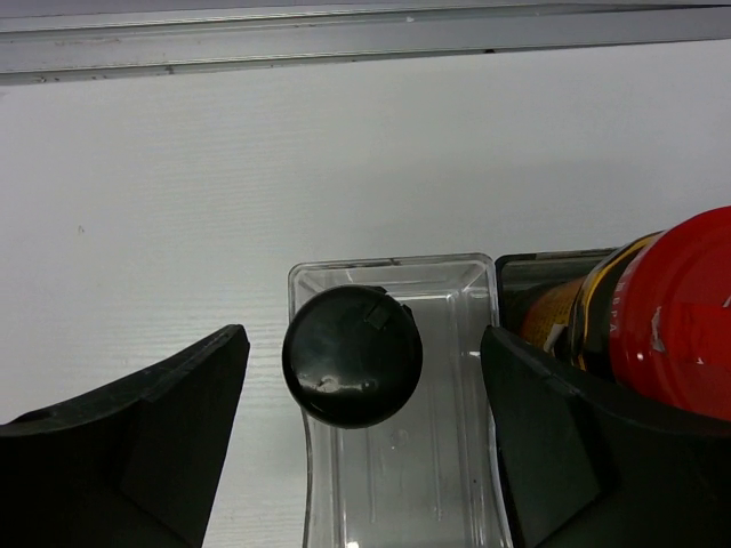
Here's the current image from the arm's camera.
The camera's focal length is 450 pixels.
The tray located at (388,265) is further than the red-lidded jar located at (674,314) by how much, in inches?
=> Subtracting the depth of the red-lidded jar located at (674,314) from that of the tray located at (388,265) gives 3.2 inches.
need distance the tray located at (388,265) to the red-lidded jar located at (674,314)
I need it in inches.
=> The Euclidean distance from the tray located at (388,265) to the red-lidded jar located at (674,314) measures 3.9 inches.
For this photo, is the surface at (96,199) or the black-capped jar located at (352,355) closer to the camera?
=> When the surface at (96,199) and the black-capped jar located at (352,355) are compared by distance to the camera, the closer is the black-capped jar located at (352,355).
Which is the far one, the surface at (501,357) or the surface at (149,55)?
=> Between the surface at (501,357) and the surface at (149,55), the more distant from the lens is the surface at (149,55).
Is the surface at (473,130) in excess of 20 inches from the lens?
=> no
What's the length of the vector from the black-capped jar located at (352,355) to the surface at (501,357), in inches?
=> The distance of the black-capped jar located at (352,355) from the surface at (501,357) is about 1.7 inches.
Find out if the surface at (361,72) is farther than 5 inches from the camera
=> yes
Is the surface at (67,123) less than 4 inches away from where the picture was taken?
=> no
